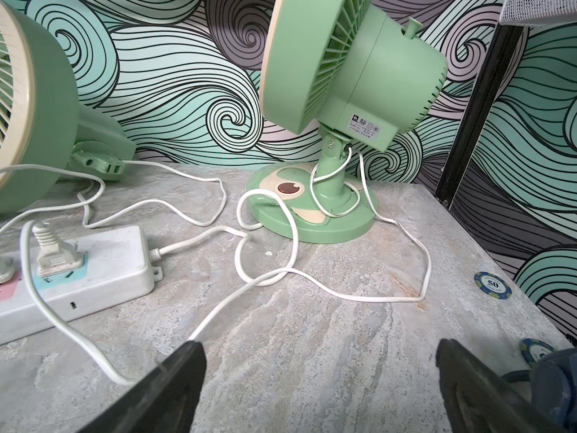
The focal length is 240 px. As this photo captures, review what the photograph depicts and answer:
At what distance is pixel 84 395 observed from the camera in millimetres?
196

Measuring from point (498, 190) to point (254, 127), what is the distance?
0.488 metres

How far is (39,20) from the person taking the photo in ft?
1.513

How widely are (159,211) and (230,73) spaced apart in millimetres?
274

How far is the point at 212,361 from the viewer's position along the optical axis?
0.214 metres

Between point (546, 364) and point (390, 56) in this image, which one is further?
point (390, 56)

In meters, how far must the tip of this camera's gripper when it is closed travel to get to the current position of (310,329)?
0.151

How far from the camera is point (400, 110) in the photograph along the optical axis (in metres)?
0.278

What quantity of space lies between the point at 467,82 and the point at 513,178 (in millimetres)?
200

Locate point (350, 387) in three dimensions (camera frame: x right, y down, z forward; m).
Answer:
(0.051, 0.130, 0.195)

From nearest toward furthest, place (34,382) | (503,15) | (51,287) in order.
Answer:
(34,382), (51,287), (503,15)

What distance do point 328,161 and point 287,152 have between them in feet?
0.658

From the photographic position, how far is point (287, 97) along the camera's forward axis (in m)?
0.242

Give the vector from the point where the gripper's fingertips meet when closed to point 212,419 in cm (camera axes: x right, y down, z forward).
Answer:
(-6.5, 8.5, 8.6)

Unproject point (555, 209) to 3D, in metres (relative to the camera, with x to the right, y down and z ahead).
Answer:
(0.387, -0.009, 0.309)

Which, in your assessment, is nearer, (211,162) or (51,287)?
(51,287)

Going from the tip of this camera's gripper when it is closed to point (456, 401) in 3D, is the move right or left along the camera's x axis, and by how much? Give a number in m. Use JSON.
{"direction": "right", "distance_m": 0.046}

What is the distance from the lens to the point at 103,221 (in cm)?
36.8

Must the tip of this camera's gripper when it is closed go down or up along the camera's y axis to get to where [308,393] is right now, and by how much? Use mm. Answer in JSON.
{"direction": "down", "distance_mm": 80}

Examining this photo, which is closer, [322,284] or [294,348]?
[294,348]

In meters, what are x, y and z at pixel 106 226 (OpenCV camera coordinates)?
(-0.248, 0.013, 0.366)

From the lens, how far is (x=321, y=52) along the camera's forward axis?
0.670ft

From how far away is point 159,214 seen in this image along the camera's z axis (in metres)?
0.397

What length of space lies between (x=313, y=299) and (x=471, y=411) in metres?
0.198

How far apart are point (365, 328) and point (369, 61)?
0.859 feet

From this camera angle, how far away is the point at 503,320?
0.242 meters

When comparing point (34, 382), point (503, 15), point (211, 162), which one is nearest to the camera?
point (34, 382)
